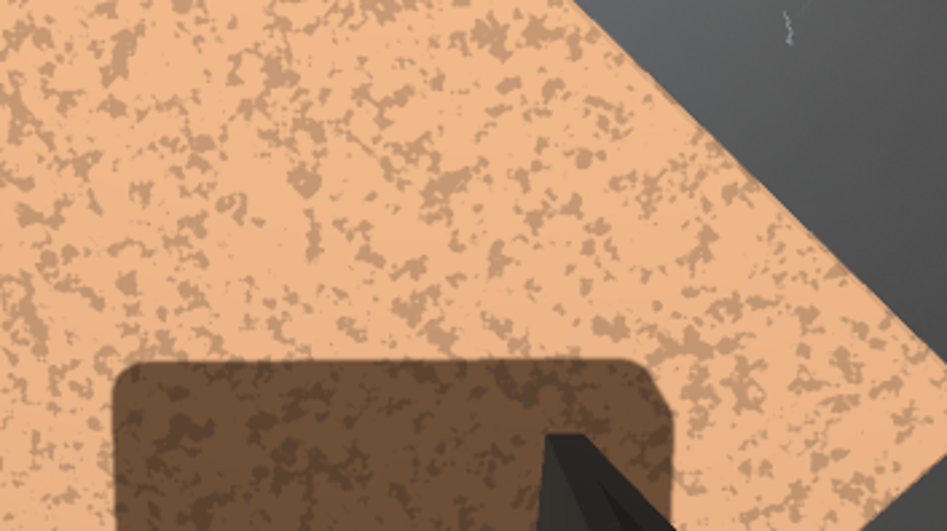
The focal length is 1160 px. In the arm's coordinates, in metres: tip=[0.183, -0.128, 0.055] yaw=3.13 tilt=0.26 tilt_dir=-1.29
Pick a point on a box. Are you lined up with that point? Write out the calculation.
Box: pixel (173, 272)
Spot straight below the gripper: (196, 392)
Offset right in the image: about -0.003 m
Offset up in the image: about 0.016 m
Image right, in the arm's axes = (cos(yaw), sin(yaw)) = (cos(3.13), sin(3.13)) = (-1.000, 0.012)
Image up, in the arm's axes = (-sin(yaw), cos(yaw)) = (-0.012, -1.000)
Move = offset right * image right + offset up * image up = -0.003 * (-1.000, 0.012) + 0.016 * (-0.012, -1.000) = (0.003, -0.016) m
New position = tip + move = (0.183, -0.128) + (0.003, -0.016) = (0.186, -0.144) m
Length of the move = sqrt(0.003^2 + (-0.016)^2) = 0.016 m
Lined up (within 0.02 m)? 0.016 < 0.02, so yes
